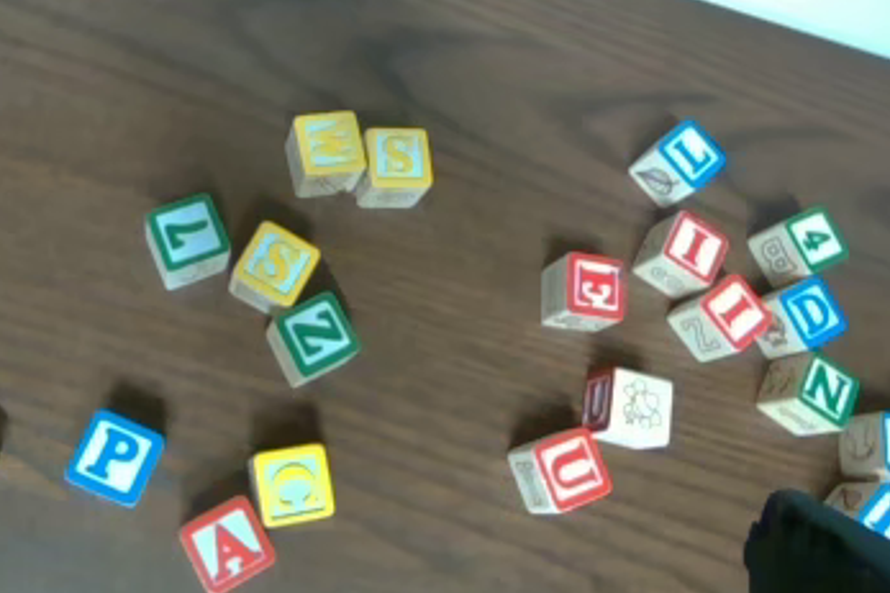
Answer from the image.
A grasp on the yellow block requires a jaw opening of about 0.029 m.
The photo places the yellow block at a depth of 0.342 m.
